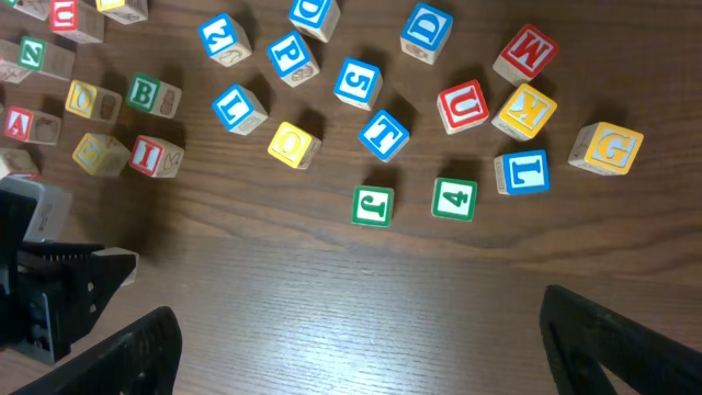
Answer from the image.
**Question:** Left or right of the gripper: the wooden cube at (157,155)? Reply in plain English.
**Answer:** The answer is left.

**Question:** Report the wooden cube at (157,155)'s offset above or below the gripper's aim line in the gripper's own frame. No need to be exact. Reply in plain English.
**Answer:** The gripper's vertical error to the wooden cube at (157,155), expressed in its own frame, is 3cm down.

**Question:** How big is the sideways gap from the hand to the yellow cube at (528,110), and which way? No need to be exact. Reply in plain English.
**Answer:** Around 13cm to the right.

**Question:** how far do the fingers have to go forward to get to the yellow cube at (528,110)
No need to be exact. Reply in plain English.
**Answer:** Roughly 19cm ahead of the tips.

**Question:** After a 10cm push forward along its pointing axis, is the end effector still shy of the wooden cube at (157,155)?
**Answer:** Yes

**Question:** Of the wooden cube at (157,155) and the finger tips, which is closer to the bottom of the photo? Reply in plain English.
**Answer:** The finger tips are nearer the bottom of the photo than the wooden cube at (157,155).

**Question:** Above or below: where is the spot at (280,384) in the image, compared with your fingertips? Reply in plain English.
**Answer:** The spot at (280,384) appears below the fingertips in the image.

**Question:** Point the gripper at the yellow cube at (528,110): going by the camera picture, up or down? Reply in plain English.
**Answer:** Up, as the camera sees it.

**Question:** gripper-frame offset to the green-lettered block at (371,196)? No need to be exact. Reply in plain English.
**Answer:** The gripper should go 2cm to the right, 5cm down and 19cm forward.

